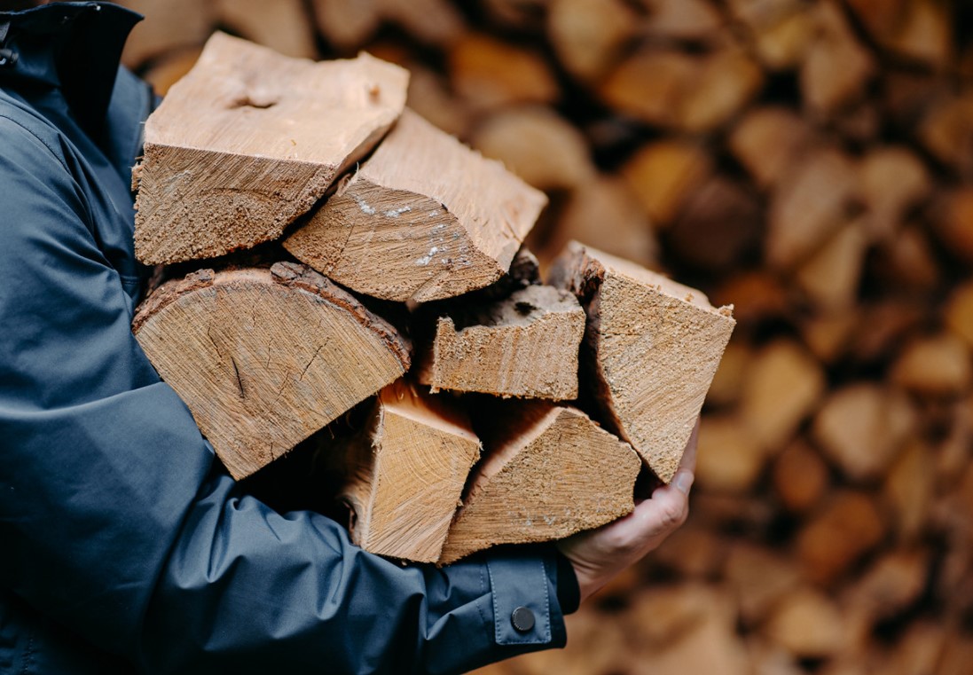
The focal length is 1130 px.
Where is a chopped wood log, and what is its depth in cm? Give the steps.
Location: (264, 356)
Edges: (140, 344), (407, 368)
Span in pixels = sqrt((407 - 140)^2 + (368 - 344)^2) = 268 px
Physical span ≈ 15.0 cm
Distance = focal length * physical span / span in pixels = 1130 * 15.0 / 268 = 63.2 cm
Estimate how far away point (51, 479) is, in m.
0.583
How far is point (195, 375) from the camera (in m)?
0.635
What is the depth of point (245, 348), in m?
0.630
